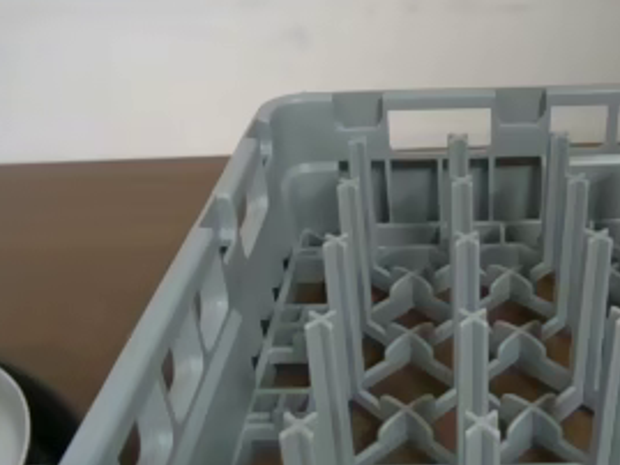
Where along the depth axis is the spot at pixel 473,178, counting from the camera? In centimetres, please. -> 45.3 cm.
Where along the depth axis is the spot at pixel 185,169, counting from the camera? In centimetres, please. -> 62.8 cm.
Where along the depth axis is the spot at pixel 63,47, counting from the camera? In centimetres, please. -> 61.9 cm.
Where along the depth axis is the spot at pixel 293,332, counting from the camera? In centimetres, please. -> 38.9 cm.
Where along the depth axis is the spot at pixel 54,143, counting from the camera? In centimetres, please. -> 66.2 cm.
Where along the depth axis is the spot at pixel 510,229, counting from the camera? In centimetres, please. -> 45.2 cm.
